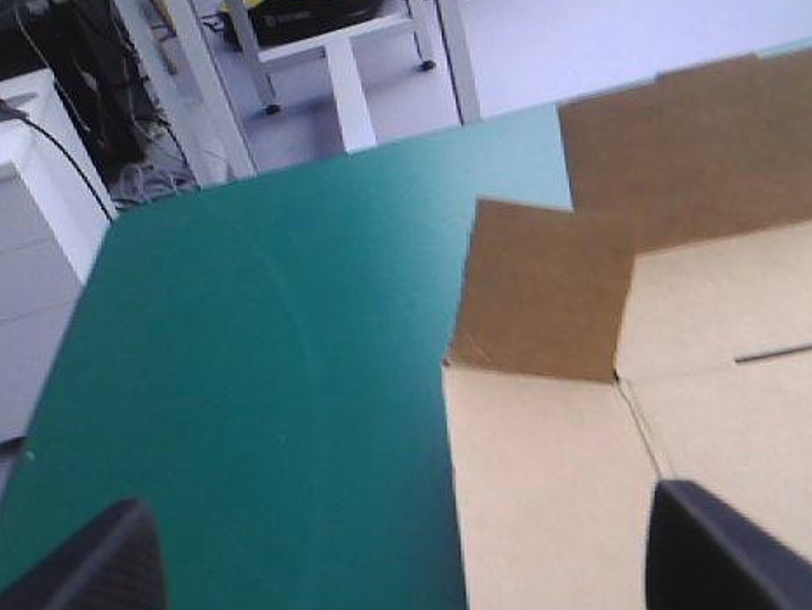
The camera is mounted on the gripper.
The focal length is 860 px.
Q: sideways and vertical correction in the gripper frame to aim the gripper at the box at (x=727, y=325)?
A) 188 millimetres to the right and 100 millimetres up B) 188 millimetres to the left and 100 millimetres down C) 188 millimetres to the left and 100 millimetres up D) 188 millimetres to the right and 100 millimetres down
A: D
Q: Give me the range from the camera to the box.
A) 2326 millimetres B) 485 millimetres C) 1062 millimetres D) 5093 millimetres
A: B
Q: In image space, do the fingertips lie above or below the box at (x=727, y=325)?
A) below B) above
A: A
